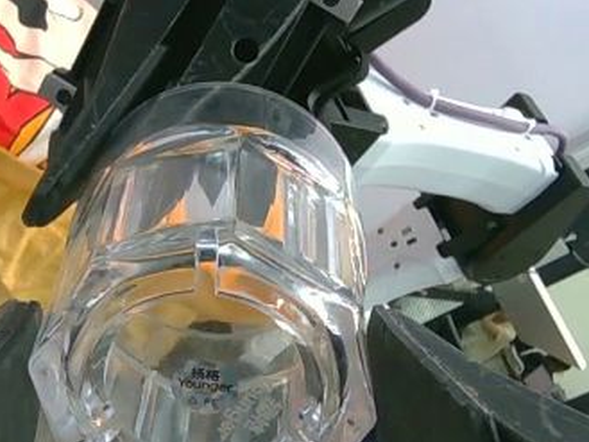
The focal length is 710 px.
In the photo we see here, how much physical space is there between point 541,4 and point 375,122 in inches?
21.98

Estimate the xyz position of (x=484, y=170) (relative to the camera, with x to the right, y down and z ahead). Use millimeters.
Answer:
(123, -33, 476)

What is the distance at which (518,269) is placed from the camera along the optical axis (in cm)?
57.7

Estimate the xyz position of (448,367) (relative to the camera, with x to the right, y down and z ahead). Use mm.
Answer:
(22, 22, 105)

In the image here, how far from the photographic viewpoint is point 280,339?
0.433ft

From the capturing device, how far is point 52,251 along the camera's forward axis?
1.661ft

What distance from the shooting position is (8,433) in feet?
0.35

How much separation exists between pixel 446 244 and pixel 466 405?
0.48 meters

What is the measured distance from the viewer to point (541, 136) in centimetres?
49.9

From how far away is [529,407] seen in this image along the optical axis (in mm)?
92

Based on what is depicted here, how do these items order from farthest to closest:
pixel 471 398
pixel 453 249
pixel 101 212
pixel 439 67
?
1. pixel 439 67
2. pixel 453 249
3. pixel 101 212
4. pixel 471 398

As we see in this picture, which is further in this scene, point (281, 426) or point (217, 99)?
point (217, 99)

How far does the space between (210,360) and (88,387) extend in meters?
0.02

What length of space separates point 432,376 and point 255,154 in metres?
0.07

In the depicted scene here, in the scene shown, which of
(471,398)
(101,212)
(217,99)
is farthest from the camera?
(217,99)

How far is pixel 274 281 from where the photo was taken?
127mm

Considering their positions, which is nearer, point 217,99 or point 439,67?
point 217,99

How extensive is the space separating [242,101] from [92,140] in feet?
0.14

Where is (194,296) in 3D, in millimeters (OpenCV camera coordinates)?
(-18, 14, 126)

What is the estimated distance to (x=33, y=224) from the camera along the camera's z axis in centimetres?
19.0

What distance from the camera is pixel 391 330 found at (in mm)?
126

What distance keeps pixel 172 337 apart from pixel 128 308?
0.01m

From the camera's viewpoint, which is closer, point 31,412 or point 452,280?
point 31,412
